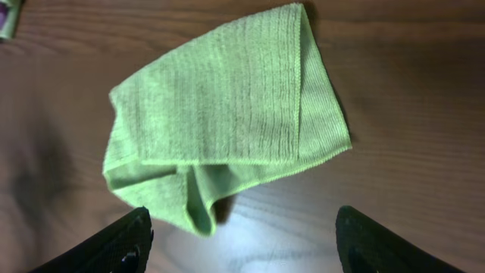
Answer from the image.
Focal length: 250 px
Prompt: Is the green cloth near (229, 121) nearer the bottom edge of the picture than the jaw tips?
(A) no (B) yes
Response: A

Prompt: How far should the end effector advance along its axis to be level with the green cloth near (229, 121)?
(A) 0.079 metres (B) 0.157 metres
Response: B

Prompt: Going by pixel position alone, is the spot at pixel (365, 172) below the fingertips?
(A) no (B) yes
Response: A

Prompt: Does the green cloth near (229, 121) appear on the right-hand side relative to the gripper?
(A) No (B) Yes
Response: A

